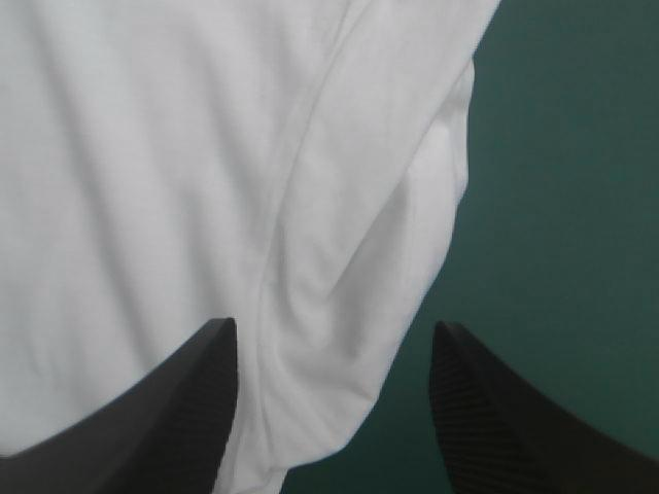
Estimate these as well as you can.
**Lining up with the teal-green cover near [566, 153] — what's the left/right and up/down move for the gripper?
Options: 10.0 cm right, 2.3 cm down | 10.0 cm left, 2.3 cm up | 10.0 cm right, 2.3 cm up | 10.0 cm left, 2.3 cm down**
10.0 cm right, 2.3 cm up

**What's the approach distance from the fingertips to the teal-green cover near [566, 153]?
Options: 6.7 cm | 11.3 cm | 4.0 cm**
11.3 cm

